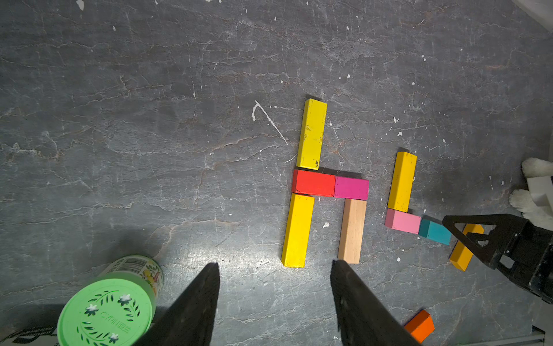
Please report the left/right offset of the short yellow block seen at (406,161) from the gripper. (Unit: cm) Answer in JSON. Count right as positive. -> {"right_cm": 21}
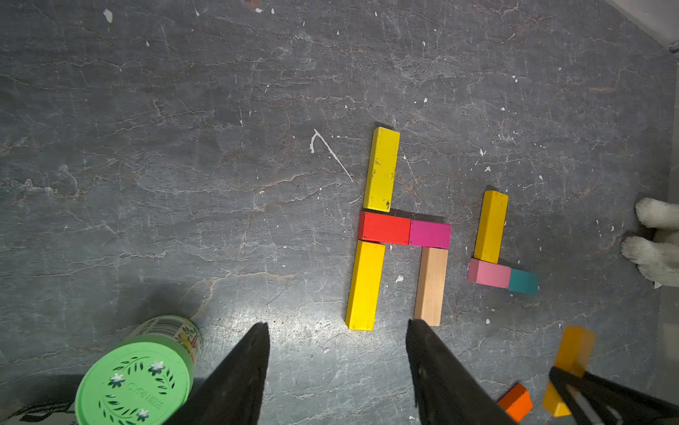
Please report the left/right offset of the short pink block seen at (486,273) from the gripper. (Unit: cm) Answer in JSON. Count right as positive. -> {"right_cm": 20}
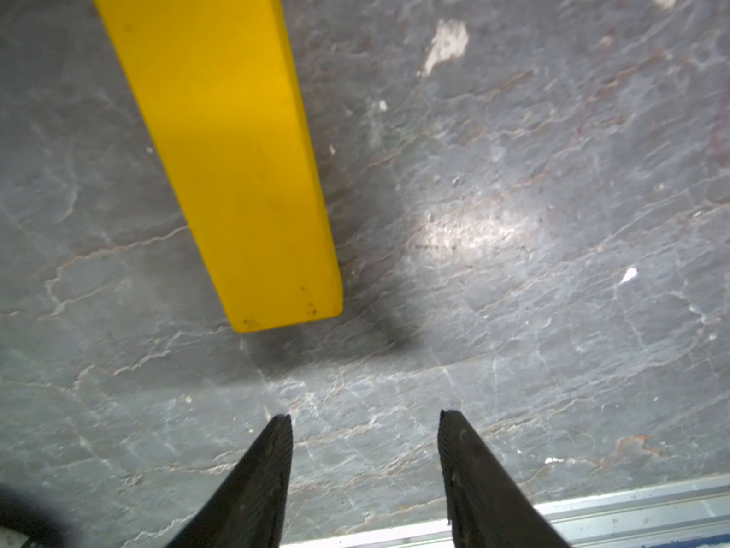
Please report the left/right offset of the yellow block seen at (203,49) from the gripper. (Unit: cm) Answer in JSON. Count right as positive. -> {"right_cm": -3}
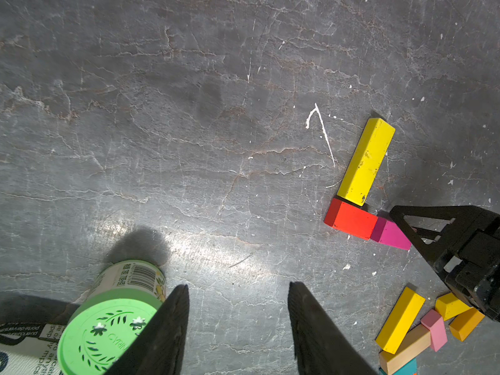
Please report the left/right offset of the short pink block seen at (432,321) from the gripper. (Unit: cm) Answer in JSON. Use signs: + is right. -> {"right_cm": 30}
